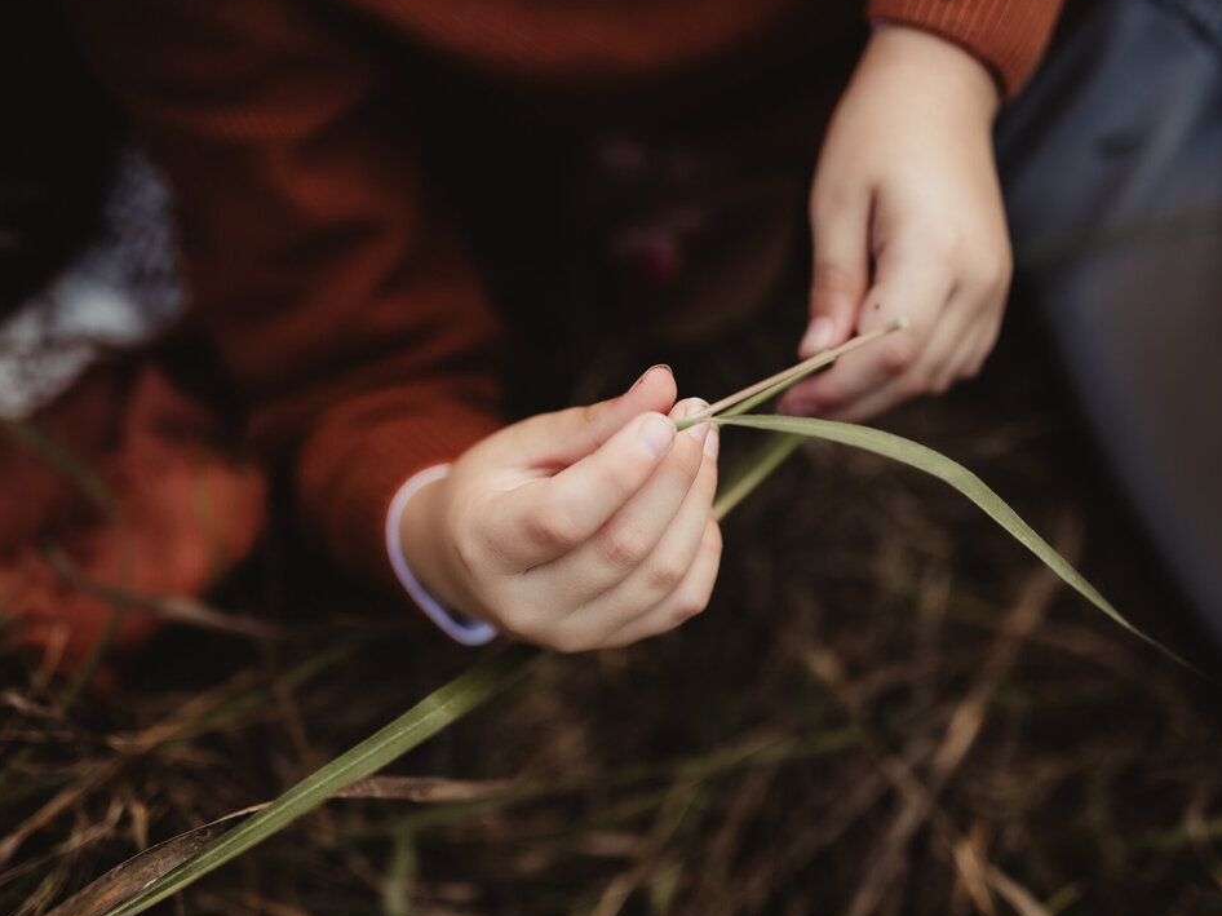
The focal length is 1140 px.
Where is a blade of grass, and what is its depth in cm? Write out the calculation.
Location: (952, 478)
Edge pixels: (729, 414), (1194, 669)
Size in pixels = sqrt((1194 - 729)^2 + (669 - 414)^2) = 530 px
Physical size ≈ 14.0 cm
Depth = focal length * physical size / size in pixels = 1140 * 14.0 / 530 = 30.1 cm
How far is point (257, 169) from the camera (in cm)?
40.9
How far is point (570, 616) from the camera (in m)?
0.299
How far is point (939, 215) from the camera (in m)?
0.340
